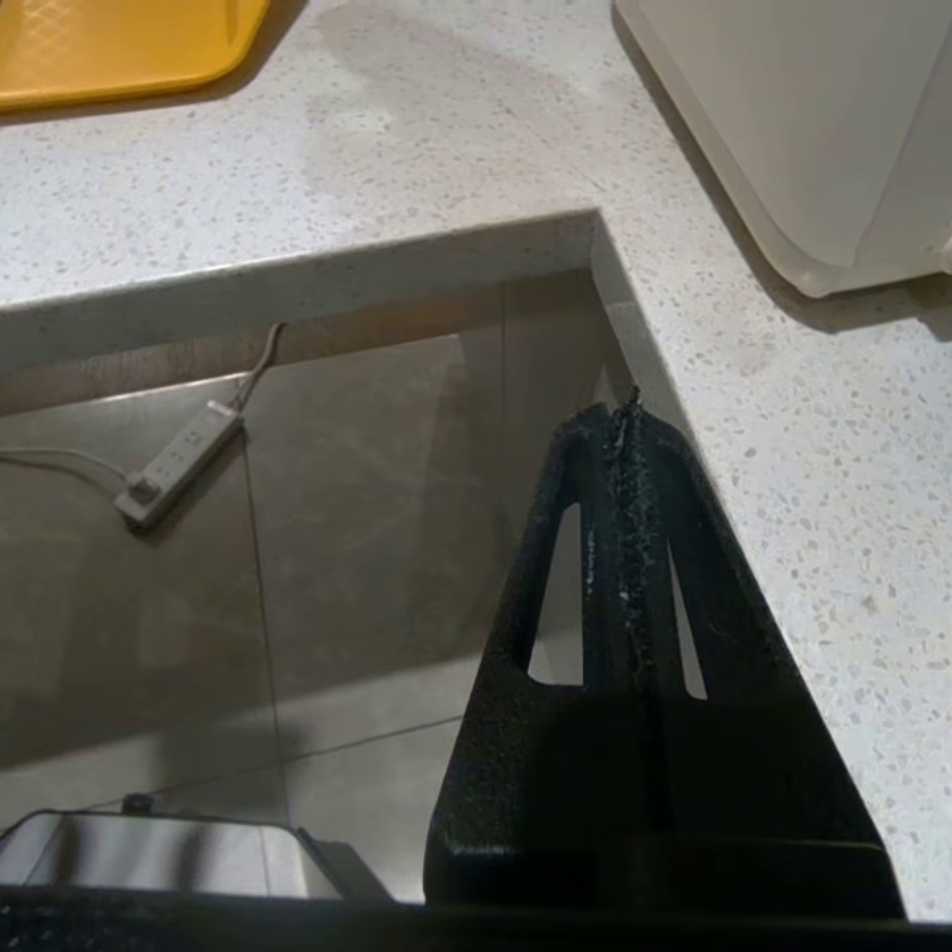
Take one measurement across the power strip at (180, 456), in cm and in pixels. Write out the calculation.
Real size ~ 22.2 cm
Edge pixels: (125, 521), (225, 405)
Size in the image = sqrt((225 - 125)**2 + (521 - 405)**2) = 153 px
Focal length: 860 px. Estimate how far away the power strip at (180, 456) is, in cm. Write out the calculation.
Distance = focal length * real size / size in the image = 860 * 22.2 / 153 = 124.8 cm
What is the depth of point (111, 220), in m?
0.350
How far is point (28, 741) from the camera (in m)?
1.068
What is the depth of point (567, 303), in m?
0.456
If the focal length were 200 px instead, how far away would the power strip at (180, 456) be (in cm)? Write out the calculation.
Distance = focal length * real size / size in the image = 200 * 22.2 / 153 = 29.0 cm
